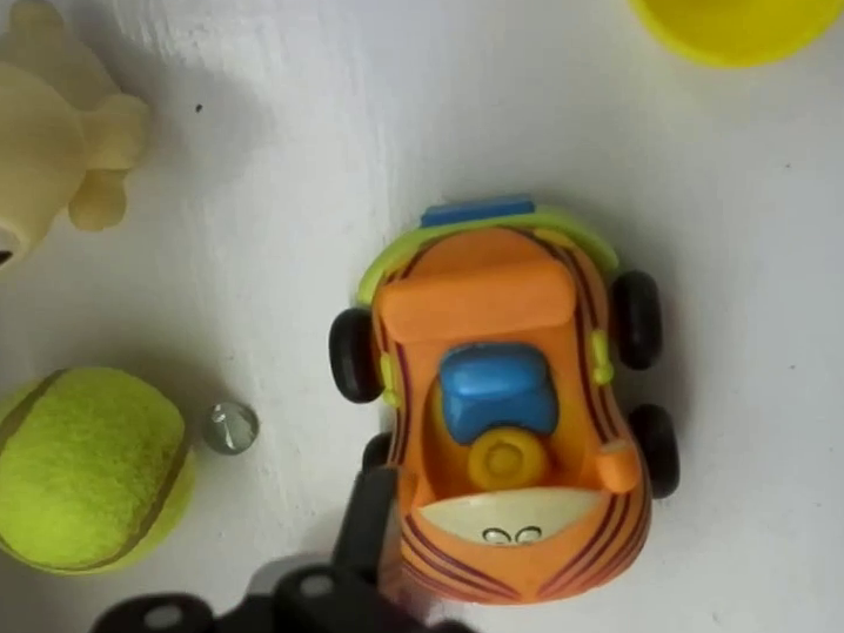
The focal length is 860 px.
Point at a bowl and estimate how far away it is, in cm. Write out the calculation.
Pixel: (736, 8)
Edges: (636, 10), (841, 10)
Size in pixels = 841 − 636 = 205 px
Real size ≈ 4.8 cm
Distance from the camera = focal length × real size ÷ size in pixels = 860 × 4.8 ÷ 205 = 20.1 cm
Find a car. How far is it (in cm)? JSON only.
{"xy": [486, 331], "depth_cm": 21.4}
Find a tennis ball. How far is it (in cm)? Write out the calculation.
Pixel: (78, 469)
Edges: (65, 370), (93, 571)
Size in pixels = √((93 − 65)² + (571 − 370)²) = 203 px
Real size ≈ 5.9 cm
Distance from the camera = focal length × real size ÷ size in pixels = 860 × 5.9 ÷ 203 = 25.0 cm
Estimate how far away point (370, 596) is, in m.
0.12
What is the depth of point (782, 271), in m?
0.26
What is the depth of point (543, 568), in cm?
23.2
